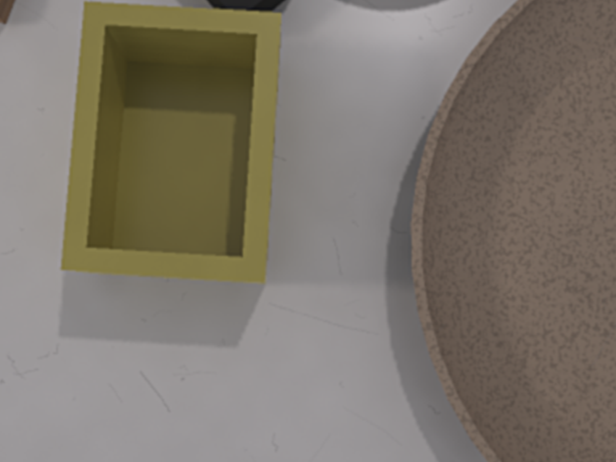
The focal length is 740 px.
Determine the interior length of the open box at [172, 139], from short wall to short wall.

3.2 inches

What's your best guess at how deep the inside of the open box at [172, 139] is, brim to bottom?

1.6 inches

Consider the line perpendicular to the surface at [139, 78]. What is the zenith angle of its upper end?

0°

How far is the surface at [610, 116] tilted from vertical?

90°

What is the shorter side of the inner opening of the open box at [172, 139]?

2.2 inches

